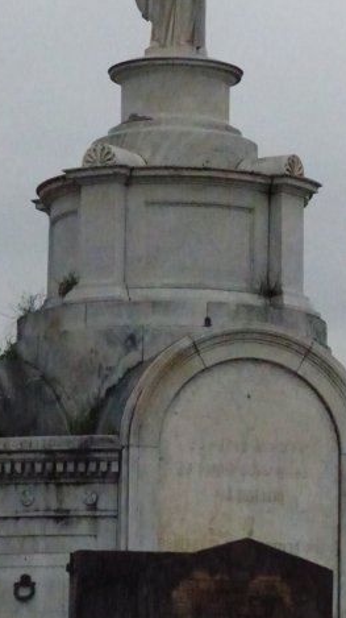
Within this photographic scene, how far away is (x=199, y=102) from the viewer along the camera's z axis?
28.7 meters

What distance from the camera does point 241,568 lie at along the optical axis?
23.0 meters

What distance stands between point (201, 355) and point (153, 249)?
6.18 ft

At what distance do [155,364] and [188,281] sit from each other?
6.01 feet

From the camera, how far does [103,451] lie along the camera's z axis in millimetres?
26205

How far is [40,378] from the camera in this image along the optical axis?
27.8m

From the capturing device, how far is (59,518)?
26059mm

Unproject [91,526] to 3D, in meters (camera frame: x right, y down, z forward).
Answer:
(-0.80, 2.14, 26.13)

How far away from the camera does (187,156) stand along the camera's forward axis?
28067 mm

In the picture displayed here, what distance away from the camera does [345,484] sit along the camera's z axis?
1062 inches

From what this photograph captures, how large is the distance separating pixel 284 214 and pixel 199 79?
189 cm

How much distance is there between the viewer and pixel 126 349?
27.2 meters

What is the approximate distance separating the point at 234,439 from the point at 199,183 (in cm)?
284

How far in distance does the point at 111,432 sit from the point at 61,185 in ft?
11.3

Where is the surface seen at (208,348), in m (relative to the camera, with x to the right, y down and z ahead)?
(0.36, 0.40, 26.53)

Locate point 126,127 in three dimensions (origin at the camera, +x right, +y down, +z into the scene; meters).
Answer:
(-0.50, -1.97, 28.66)

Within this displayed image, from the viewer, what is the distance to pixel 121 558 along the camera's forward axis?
2311 centimetres

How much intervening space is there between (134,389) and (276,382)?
1542 millimetres
